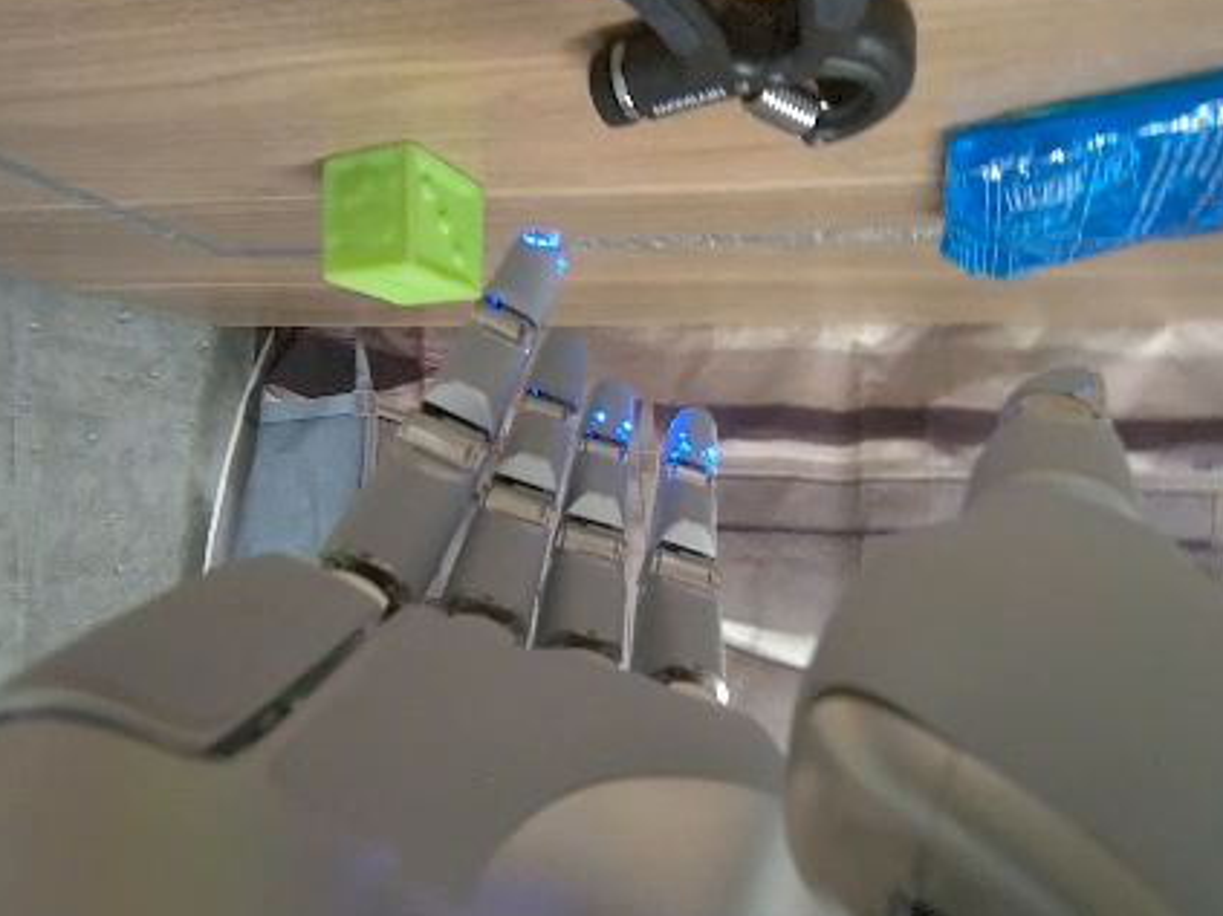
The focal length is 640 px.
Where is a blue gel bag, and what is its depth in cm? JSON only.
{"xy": [1212, 137], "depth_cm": 23.9}
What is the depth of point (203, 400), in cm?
73.6
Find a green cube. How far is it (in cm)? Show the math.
Pixel: (406, 221)
Edges: (322, 223), (481, 223)
Apparent span = 481 - 322 = 159 px
Physical span: about 7.4 cm
Depth = focal length * physical span / apparent span = 640 * 7.4 / 159 = 29.8 cm
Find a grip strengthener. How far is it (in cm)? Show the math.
Pixel: (747, 65)
Edges: (597, 52), (915, 52)
Apparent span = 915 - 597 = 318 px
Physical span: about 9.8 cm
Depth = focal length * physical span / apparent span = 640 * 9.8 / 318 = 19.7 cm
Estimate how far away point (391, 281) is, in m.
0.315
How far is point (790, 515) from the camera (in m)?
0.619
